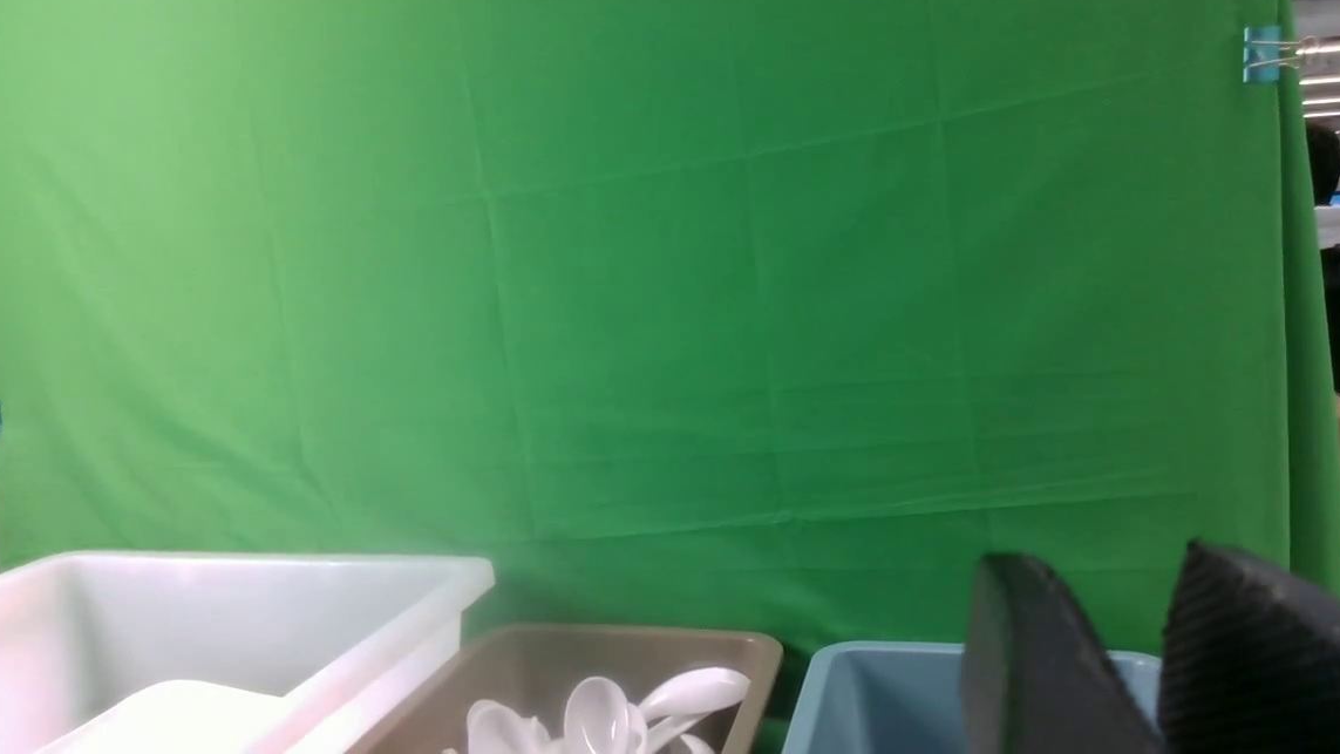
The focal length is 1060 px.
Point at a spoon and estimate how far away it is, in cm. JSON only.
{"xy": [597, 720], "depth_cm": 66.2}
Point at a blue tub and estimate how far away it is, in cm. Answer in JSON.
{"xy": [878, 702], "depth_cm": 71.5}
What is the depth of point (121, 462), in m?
0.895
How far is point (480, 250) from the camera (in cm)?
77.4
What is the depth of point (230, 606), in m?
0.813
